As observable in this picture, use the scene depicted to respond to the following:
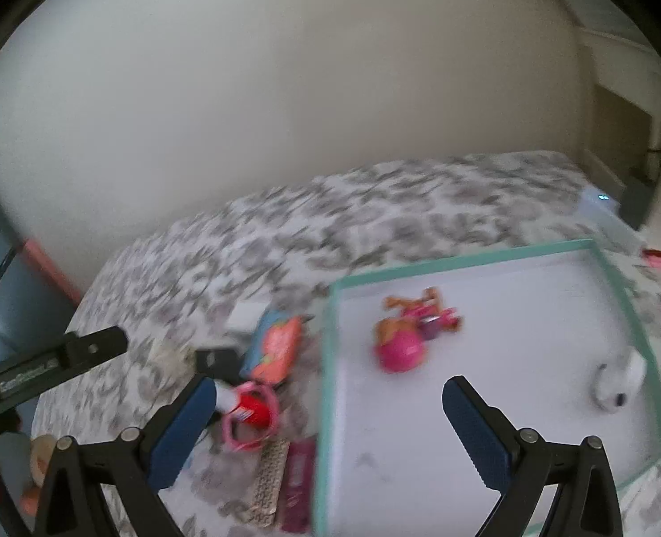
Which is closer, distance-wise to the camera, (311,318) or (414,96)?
(311,318)

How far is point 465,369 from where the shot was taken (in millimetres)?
191

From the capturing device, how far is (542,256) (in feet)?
0.715

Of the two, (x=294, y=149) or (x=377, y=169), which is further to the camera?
(x=294, y=149)

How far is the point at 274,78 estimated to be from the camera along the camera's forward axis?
0.411m

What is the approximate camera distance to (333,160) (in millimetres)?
516

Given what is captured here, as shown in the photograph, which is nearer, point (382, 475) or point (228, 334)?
point (382, 475)

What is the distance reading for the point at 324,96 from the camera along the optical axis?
429 mm

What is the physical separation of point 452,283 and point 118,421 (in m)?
0.467

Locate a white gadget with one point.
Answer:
(618,378)

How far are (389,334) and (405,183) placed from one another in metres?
0.283

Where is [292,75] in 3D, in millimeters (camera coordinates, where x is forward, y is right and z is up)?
(407, -67, 355)

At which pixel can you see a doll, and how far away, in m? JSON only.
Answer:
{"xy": [411, 330], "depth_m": 0.196}

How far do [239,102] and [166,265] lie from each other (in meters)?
0.360

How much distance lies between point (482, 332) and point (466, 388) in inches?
5.73

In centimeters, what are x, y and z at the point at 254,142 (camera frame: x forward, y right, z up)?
(50.7, -15.3, 26.3)

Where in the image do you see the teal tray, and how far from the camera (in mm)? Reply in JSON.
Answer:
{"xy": [455, 262], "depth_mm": 238}

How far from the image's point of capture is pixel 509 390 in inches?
6.50

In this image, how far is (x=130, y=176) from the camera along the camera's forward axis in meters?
0.579

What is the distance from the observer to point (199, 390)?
0.279ft
